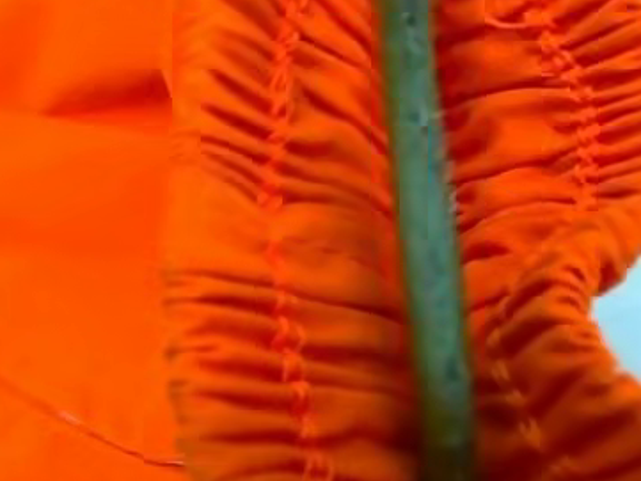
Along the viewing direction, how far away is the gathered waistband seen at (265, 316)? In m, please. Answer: 0.106 m
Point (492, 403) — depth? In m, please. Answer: 0.101 m
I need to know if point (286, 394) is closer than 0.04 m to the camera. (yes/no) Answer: no
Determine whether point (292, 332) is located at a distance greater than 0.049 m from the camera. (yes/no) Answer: yes
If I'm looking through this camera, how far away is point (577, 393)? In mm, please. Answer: 97 mm
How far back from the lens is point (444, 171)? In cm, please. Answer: 11.2 cm
